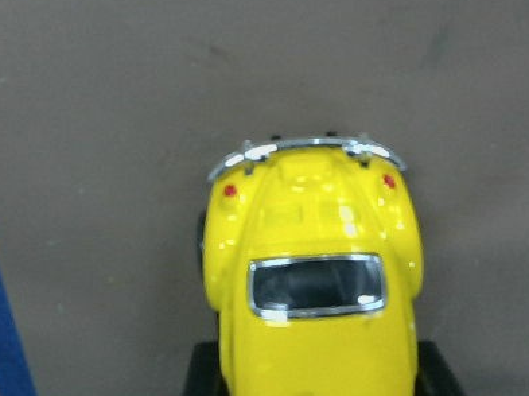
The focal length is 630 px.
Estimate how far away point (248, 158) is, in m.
0.134
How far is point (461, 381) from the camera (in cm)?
16.2
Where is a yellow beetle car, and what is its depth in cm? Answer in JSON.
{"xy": [311, 240], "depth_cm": 12.3}
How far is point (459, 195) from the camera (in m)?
0.147
